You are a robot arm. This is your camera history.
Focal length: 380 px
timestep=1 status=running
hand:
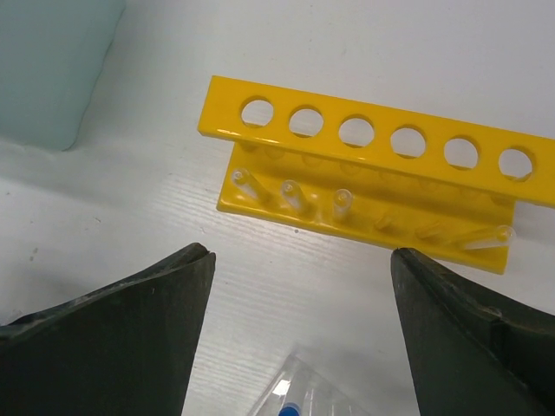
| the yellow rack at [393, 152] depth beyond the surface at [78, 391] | 5.9 inches. |
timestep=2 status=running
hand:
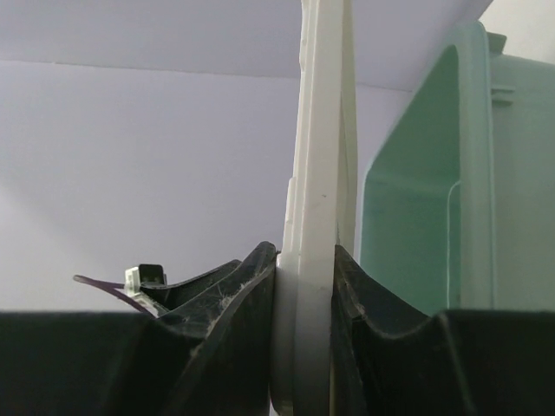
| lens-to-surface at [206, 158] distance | 31.4 inches. |
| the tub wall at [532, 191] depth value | 6.9 inches. |
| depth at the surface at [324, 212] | 4.2 inches. |
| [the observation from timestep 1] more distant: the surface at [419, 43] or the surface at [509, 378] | The surface at [419, 43]. |
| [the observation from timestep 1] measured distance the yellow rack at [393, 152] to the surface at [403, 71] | 5.5 inches. |
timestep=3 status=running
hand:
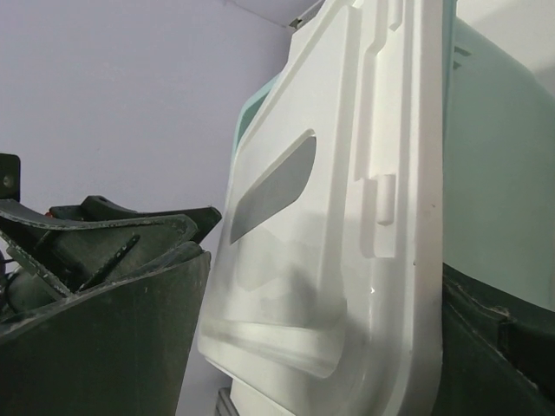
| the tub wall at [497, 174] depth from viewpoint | 7.5 inches. |
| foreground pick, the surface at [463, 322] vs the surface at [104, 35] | The surface at [463, 322]. |
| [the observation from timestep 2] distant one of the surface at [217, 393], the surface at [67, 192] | The surface at [67, 192]. |
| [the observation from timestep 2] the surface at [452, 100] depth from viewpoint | 10.6 inches. |
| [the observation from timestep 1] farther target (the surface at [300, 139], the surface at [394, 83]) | The surface at [394, 83]. |
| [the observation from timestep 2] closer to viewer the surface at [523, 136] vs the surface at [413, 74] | The surface at [523, 136]. |
